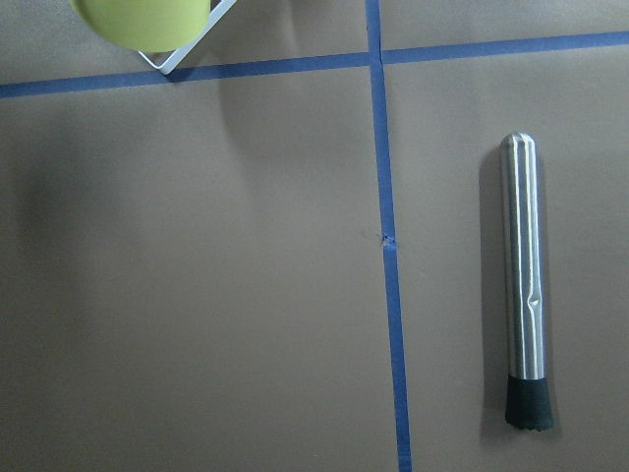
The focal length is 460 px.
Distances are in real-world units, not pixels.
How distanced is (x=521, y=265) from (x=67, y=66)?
0.363 metres

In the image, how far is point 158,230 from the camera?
0.344m

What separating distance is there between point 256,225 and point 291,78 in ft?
0.368

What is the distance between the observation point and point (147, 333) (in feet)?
1.143

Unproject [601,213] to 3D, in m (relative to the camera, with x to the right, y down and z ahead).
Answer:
(0.214, -0.018, 0.339)

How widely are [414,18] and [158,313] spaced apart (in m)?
0.290

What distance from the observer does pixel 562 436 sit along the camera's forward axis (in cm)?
34.9

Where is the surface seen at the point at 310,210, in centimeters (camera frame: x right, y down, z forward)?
(-0.4, -2.1, 34.2)

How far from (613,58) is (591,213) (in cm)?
11.5

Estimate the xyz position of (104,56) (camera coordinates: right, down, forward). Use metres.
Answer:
(-0.156, -0.135, 0.338)

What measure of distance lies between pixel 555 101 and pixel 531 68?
0.031m

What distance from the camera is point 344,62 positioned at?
1.103 feet

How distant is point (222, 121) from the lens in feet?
1.114

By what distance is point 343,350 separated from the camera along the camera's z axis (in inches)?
13.68

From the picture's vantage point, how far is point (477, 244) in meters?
0.342

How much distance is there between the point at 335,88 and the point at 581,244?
0.711 feet

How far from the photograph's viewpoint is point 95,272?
1.137 ft

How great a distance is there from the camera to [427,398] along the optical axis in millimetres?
348
